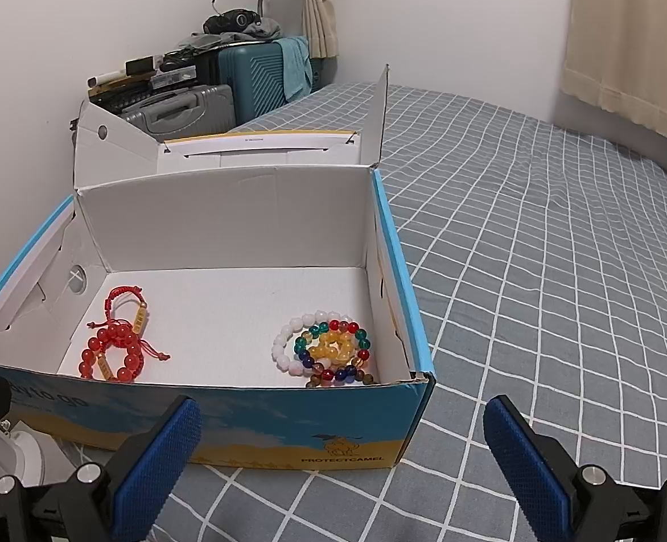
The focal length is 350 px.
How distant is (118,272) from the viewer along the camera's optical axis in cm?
38.4

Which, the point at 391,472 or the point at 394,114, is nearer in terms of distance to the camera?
the point at 391,472

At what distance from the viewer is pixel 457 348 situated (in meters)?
0.299

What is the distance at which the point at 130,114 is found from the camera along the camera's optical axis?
70.2 centimetres

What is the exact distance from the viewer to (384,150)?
2.508ft

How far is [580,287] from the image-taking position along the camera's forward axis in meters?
0.378

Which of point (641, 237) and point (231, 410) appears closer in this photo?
point (231, 410)

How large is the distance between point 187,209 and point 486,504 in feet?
1.231

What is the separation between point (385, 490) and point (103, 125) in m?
0.508

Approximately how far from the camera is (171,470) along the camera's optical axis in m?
0.081

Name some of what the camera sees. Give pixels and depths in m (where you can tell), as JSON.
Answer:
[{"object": "grey checked cover", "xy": [565, 286], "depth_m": 0.380}, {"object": "multicoloured bead bracelet", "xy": [337, 351]}, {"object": "white bead bracelet", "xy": [289, 351]}]

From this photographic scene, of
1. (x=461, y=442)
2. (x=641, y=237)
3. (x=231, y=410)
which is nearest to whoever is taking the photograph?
(x=231, y=410)

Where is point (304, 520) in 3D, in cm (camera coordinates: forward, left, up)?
(18.5, 2.0, -16.0)

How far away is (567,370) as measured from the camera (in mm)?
270

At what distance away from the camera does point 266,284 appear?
36.6 cm

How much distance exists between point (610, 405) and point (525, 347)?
0.108 meters

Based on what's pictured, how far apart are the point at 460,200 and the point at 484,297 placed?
26.4cm

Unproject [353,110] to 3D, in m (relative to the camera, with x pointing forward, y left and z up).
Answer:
(1.010, -0.059, 0.501)
